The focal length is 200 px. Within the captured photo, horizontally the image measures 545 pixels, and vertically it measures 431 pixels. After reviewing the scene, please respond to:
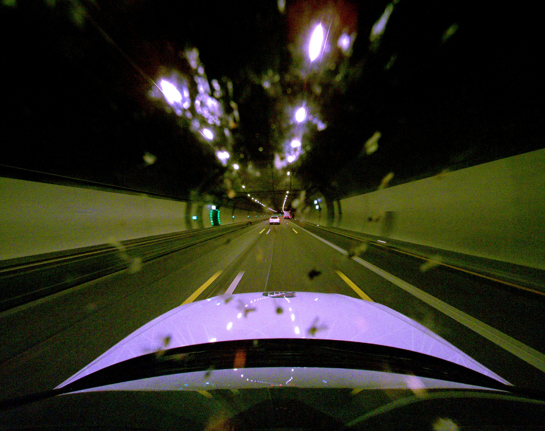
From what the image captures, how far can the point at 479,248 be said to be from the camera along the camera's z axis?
6626mm

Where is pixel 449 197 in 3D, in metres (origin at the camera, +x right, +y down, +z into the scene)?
(6.81, -0.65, 8.02)

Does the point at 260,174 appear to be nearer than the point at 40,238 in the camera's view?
No

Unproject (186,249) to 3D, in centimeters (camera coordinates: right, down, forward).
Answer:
(-423, 163, 965)

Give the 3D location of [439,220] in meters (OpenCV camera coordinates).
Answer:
(6.81, 0.26, 8.50)

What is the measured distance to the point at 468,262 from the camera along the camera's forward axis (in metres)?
5.99

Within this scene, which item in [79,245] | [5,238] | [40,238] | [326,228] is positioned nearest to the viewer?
[5,238]

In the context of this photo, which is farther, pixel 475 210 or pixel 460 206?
pixel 460 206

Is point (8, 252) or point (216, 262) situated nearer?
point (216, 262)

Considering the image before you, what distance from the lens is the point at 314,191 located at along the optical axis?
28.4 metres

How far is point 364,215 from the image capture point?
52.5 feet

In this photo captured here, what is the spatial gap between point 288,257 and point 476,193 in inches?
265

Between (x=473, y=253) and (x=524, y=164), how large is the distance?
9.59ft

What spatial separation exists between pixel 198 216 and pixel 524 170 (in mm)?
25696

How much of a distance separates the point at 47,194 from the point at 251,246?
9.10 m

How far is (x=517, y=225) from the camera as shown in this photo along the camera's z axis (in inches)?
226

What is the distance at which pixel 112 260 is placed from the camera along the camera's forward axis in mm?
5616

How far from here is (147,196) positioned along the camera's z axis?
15270 millimetres

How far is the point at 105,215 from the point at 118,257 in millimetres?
8210

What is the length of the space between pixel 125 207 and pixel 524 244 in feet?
60.4

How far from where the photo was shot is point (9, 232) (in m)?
7.64

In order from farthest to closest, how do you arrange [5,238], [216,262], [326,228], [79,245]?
[326,228]
[79,245]
[5,238]
[216,262]

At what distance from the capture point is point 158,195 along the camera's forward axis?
16.6m
